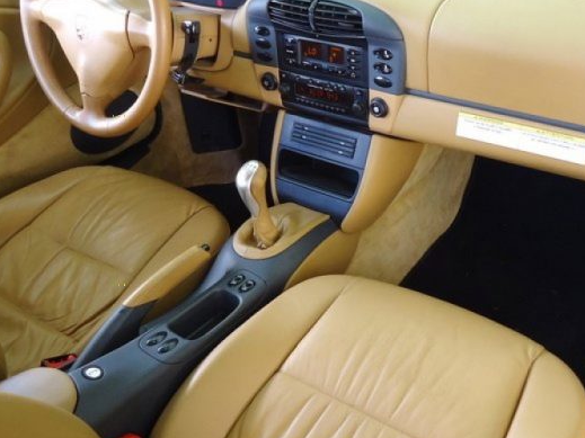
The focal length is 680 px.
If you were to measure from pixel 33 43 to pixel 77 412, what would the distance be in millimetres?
917

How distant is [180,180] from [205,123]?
0.23 metres

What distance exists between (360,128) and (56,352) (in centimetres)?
85

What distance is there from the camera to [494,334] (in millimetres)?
1177

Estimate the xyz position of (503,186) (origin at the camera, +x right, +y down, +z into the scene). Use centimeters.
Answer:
(63, -10, 200)

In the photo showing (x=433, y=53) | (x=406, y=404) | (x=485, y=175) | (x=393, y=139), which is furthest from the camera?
(x=485, y=175)

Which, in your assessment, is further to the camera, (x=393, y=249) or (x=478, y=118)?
(x=393, y=249)

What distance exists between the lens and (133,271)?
1654mm

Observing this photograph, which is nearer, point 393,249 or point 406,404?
point 406,404

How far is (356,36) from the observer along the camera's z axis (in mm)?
1427

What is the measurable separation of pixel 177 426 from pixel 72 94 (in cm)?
132

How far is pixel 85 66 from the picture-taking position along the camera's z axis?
4.97 feet

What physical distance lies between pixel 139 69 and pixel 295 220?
19.3 inches

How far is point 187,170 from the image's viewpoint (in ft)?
7.70

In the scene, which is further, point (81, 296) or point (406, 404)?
point (81, 296)

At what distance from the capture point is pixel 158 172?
92.6 inches

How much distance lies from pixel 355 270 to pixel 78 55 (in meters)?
0.85

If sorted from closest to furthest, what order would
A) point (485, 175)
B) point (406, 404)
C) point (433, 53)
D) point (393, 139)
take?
point (406, 404) < point (433, 53) < point (393, 139) < point (485, 175)

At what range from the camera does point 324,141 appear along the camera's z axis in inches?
65.9

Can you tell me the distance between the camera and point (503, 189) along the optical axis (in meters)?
1.99

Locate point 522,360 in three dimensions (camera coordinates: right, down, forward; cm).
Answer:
(39, 24, 112)

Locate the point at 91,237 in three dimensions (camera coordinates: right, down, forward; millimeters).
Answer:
(-502, 46, 1741)

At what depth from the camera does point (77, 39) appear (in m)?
1.52
